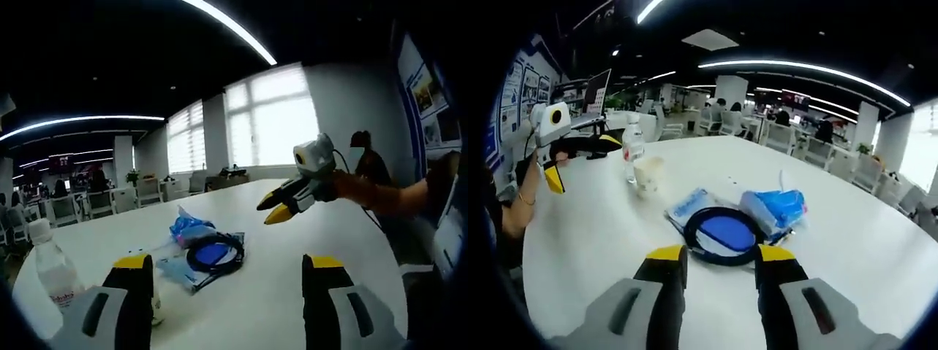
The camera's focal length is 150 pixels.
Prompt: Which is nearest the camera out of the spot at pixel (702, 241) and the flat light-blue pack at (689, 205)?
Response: spot at pixel (702, 241)

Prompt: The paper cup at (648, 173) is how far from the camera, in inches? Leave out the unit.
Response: 11.3

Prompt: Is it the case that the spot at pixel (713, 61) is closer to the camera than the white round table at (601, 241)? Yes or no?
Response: No.

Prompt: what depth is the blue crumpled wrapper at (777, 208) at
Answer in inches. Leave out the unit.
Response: 10.3

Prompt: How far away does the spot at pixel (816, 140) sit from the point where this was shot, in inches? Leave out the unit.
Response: 83.5

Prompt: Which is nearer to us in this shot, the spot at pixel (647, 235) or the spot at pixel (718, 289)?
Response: spot at pixel (718, 289)

